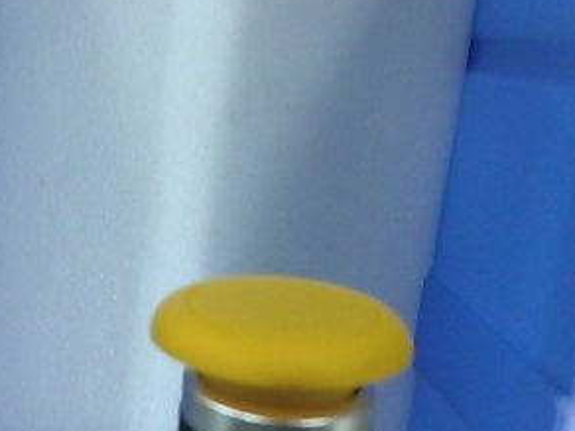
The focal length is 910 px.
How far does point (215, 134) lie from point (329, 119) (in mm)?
40

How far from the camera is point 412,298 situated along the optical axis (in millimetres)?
332

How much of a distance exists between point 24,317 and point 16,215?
0.120ft

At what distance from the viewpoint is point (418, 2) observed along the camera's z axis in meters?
0.312

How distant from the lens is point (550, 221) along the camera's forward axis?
0.252 m

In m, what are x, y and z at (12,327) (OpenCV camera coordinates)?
(-0.096, 0.040, 0.312)

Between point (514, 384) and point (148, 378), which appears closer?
point (514, 384)

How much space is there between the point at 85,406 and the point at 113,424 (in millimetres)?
12

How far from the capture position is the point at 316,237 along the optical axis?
12.68 inches

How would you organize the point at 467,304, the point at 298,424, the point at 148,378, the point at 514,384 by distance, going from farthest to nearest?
1. the point at 148,378
2. the point at 467,304
3. the point at 514,384
4. the point at 298,424

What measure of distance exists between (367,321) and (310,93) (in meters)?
0.166

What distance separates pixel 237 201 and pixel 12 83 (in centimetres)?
8.6

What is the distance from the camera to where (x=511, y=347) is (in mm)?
267

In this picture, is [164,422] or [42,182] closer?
[42,182]

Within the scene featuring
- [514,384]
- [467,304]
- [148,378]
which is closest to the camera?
[514,384]

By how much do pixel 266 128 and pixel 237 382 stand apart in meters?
0.178

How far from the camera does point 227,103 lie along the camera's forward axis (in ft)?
1.014

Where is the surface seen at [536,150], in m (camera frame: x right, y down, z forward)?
(0.069, -0.018, 0.263)

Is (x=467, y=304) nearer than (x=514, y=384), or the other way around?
(x=514, y=384)

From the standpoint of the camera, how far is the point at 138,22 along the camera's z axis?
0.300 metres

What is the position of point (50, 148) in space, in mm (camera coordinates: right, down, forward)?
(-80, -23, 303)

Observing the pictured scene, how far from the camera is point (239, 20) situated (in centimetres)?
30.5

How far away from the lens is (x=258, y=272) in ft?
1.055
